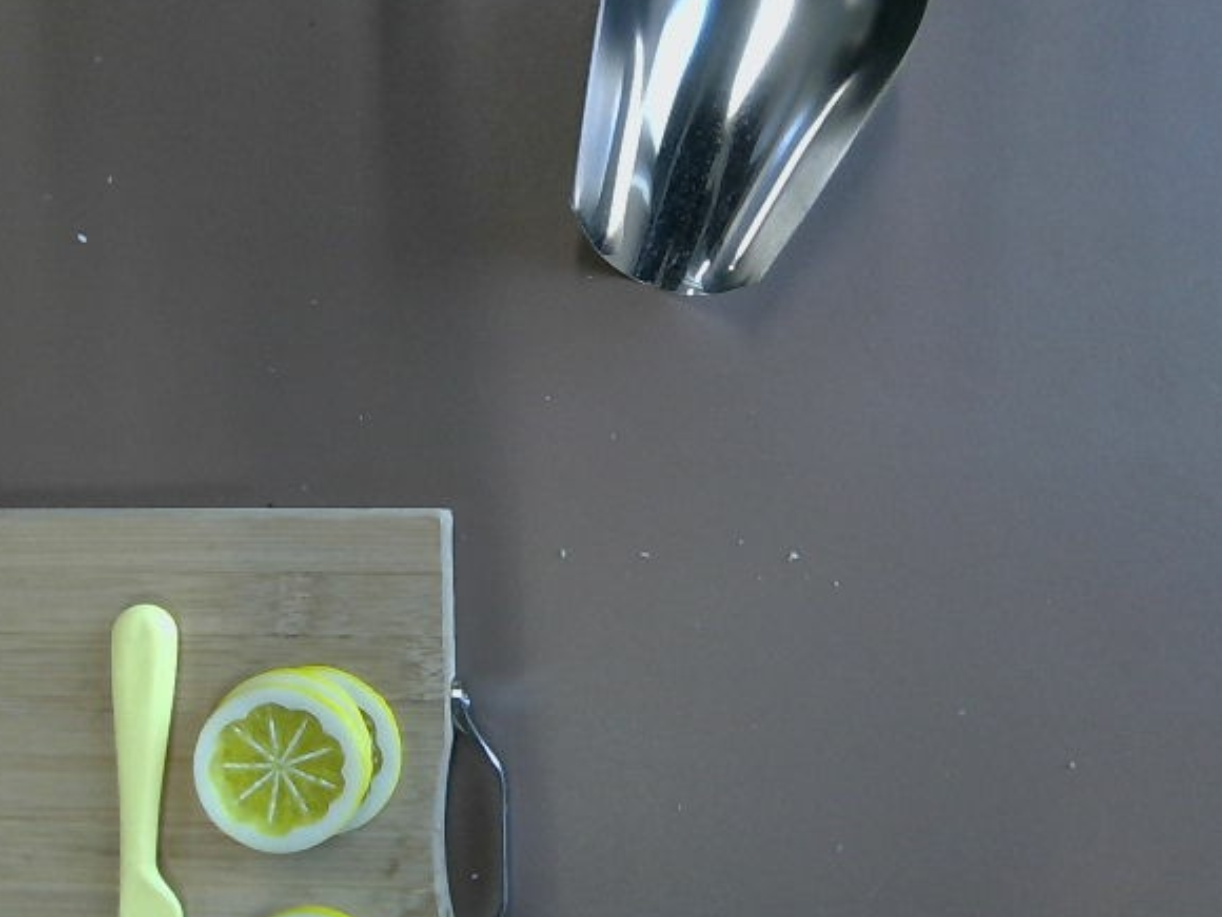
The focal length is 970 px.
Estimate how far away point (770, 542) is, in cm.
34.4
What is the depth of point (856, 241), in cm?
33.7
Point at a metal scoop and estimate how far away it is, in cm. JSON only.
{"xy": [753, 38], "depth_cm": 31.4}
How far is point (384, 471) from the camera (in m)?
0.350
